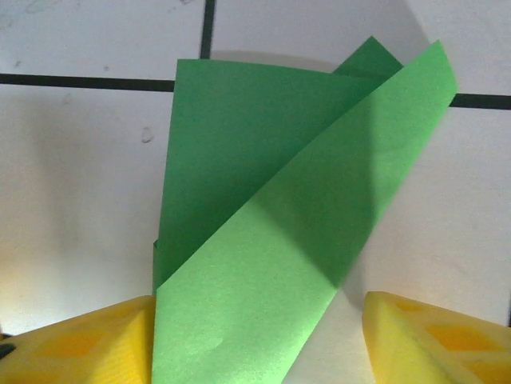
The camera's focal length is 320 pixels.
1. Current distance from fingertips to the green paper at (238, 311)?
1.1 centimetres.
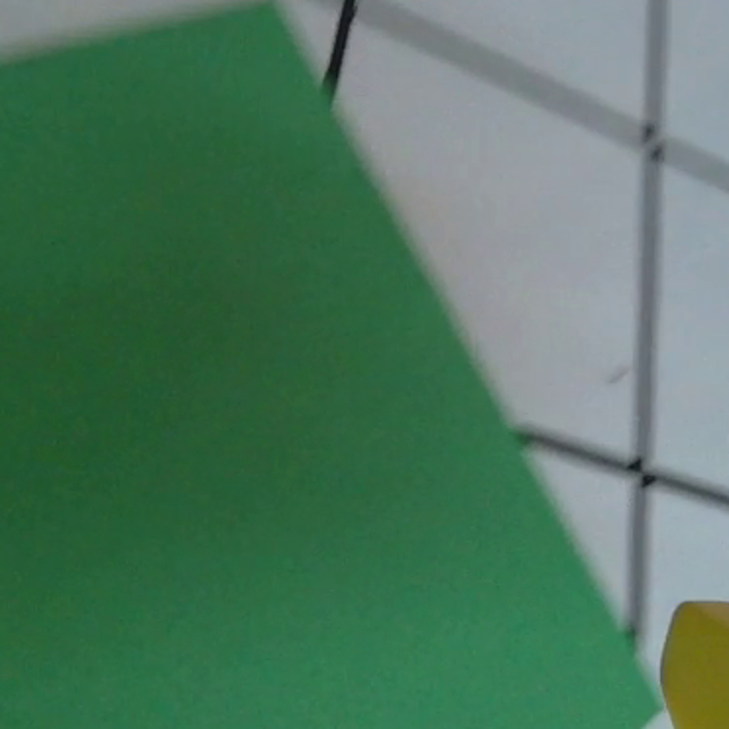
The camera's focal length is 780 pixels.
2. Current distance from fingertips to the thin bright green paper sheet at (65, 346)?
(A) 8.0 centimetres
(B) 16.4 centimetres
A
